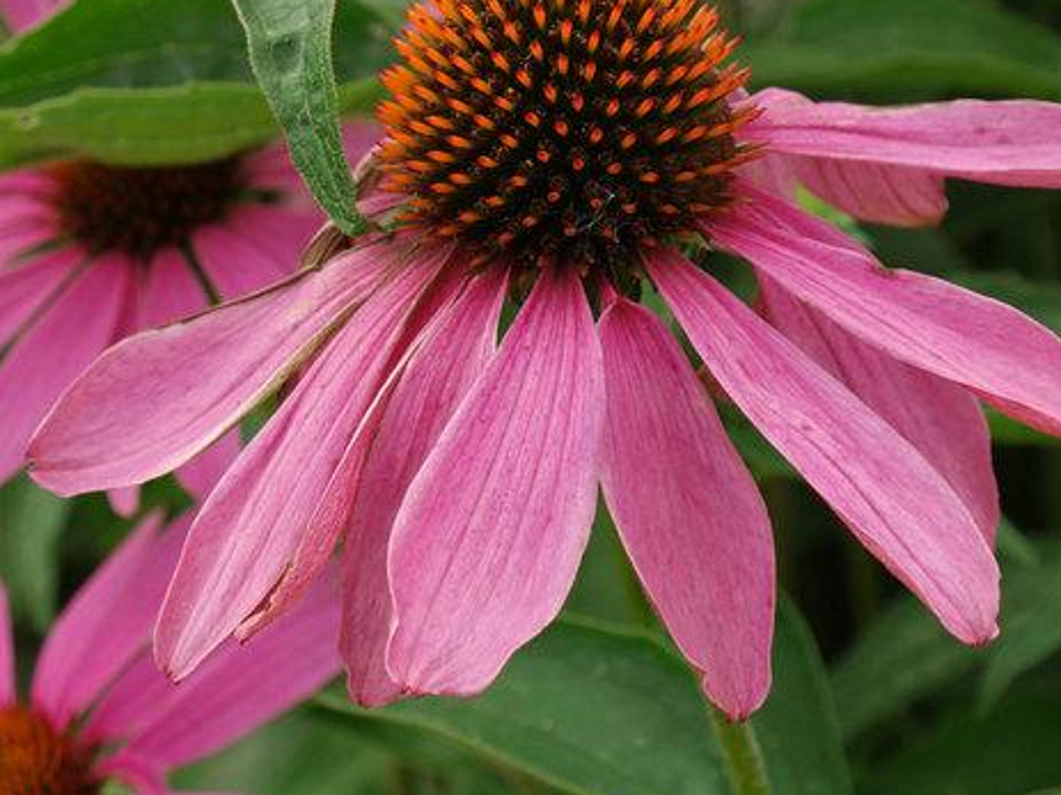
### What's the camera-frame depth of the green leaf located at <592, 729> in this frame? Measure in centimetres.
Its depth is about 30.3 centimetres.

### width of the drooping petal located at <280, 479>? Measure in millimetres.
My estimate is 10 millimetres.

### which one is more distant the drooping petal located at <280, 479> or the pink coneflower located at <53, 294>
My answer is the pink coneflower.

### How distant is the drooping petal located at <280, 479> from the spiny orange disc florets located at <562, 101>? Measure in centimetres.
4.7 centimetres or so.

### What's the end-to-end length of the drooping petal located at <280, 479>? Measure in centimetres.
I'd guess 4.0 centimetres.

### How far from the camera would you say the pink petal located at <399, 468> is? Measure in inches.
I'd estimate 10.4 inches.

